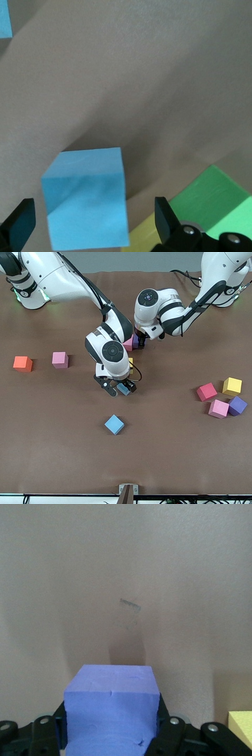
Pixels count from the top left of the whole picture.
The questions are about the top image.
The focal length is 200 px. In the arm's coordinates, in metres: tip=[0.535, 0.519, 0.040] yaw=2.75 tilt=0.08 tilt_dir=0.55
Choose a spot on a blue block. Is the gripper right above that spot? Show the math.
Blue block: pixel (87, 199)
Spot straight below the gripper: (94, 200)
Offset right in the picture ~ -0.003 m
Offset up in the picture ~ 0.013 m
Picture right, in the arm's axes = (cos(yaw), sin(yaw)) = (cos(2.75), sin(2.75)) = (-0.924, 0.382)
Picture up, in the arm's axes = (-sin(yaw), cos(yaw)) = (-0.382, -0.924)
Move = offset right * picture right + offset up * picture up = -0.003 * (-0.924, 0.382) + 0.013 * (-0.382, -0.924) = (-0.002, -0.013) m
Goal = tip + move = (0.535, 0.519) + (-0.002, -0.013) = (0.533, 0.506) m
Distance to move = sqrt((-0.002)**2 + (-0.013)**2) = 0.013 m
Lined up (within 0.02 m)? 0.013 < 0.02, so yes
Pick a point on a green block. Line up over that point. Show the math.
Green block: pixel (214, 205)
Spot straight below the gripper: (94, 200)
Offset right in the picture ~ 0.096 m
Offset up in the picture ~ -0.005 m
Picture right, in the arm's axes = (cos(yaw), sin(yaw)) = (cos(2.75), sin(2.75)) = (-0.924, 0.382)
Picture up, in the arm's axes = (-sin(yaw), cos(yaw)) = (-0.382, -0.924)
Move = offset right * picture right + offset up * picture up = 0.096 * (-0.924, 0.382) + (-0.005) * (-0.382, -0.924) = (-0.087, 0.041) m
Goal = tip + move = (0.535, 0.519) + (-0.087, 0.041) = (0.448, 0.560) m
Distance to move = sqrt((-0.087)**2 + 0.041**2) = 0.096 m
Lined up already (within 0.02 m)? 0.096 >= 0.02, so no
